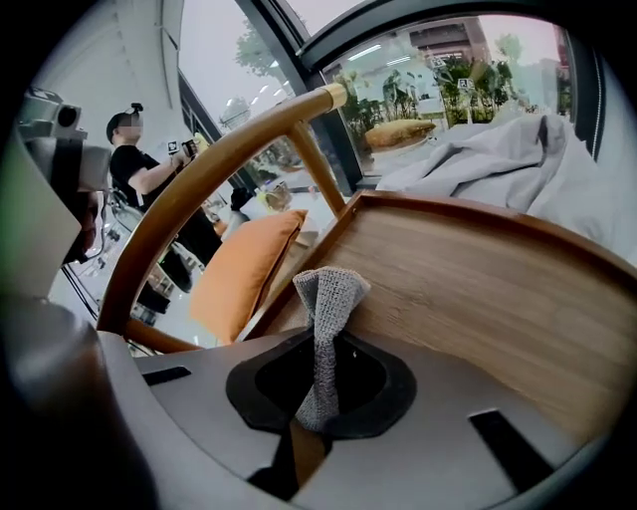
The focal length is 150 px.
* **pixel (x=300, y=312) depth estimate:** 13.2 cm
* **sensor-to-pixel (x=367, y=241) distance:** 14.5 cm
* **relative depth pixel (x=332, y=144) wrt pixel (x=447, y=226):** 46.6 cm
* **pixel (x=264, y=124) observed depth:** 9.0 cm
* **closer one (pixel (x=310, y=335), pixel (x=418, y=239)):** pixel (x=310, y=335)
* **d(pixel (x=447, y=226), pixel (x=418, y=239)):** 3.0 cm
